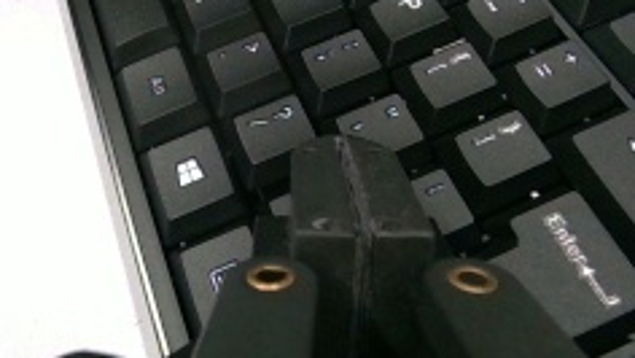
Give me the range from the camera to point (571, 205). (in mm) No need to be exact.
108mm
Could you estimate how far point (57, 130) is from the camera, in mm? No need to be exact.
144mm
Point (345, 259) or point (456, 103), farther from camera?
Point (456, 103)
